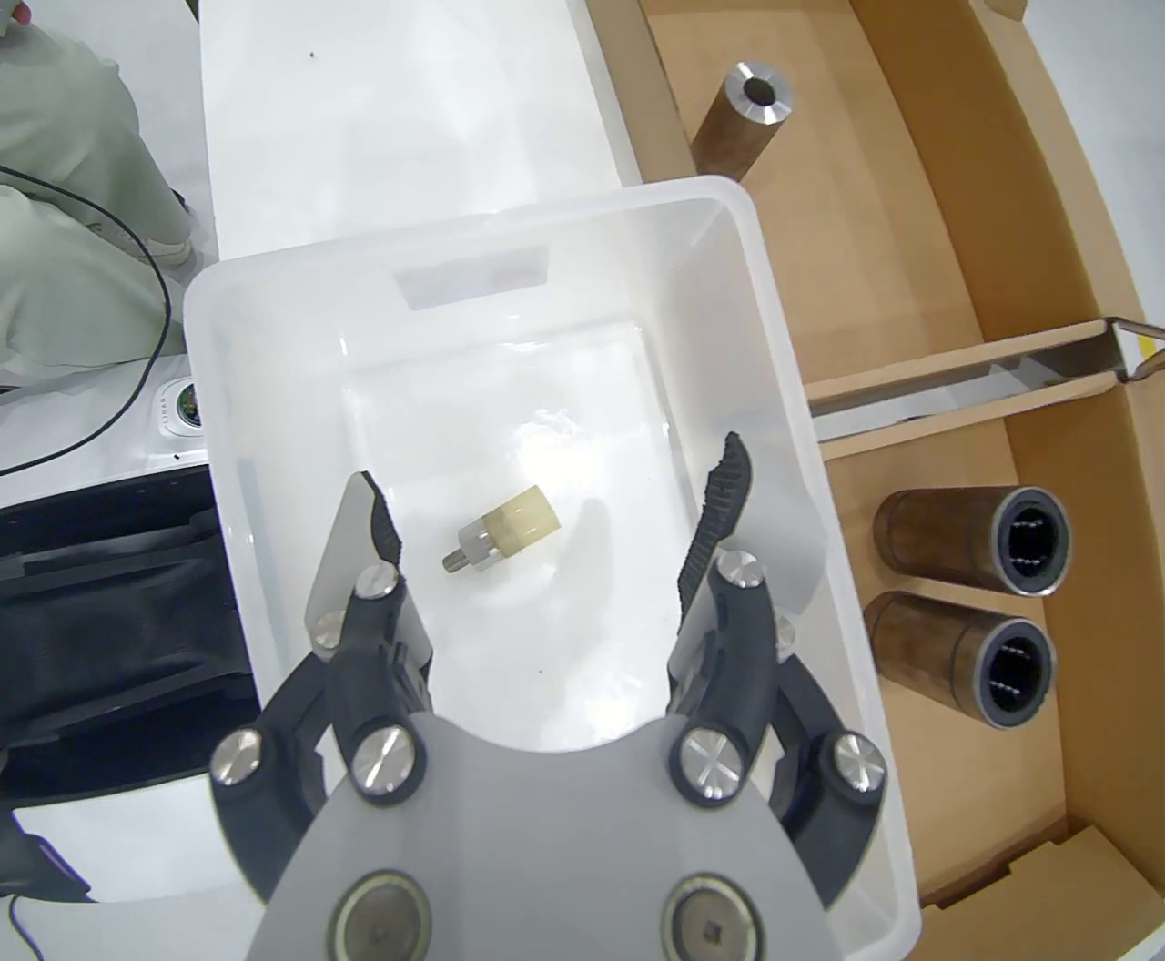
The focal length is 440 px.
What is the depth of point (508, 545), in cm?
21.2
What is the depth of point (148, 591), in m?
0.487
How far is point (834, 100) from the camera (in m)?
0.276
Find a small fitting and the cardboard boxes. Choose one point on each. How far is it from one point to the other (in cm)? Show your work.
Small fitting: pixel (505, 537), depth ≈ 21.1 cm
Cardboard boxes: pixel (912, 273), depth ≈ 26.8 cm
Offset in the image plane ≈ 29.8 cm
Depth offset = 26.8 - 21.1 = 5.7 cm
Total distance = √(offset in the image plane² + depth offset²) = √(29.8² + 5.7²) = 30.3 cm
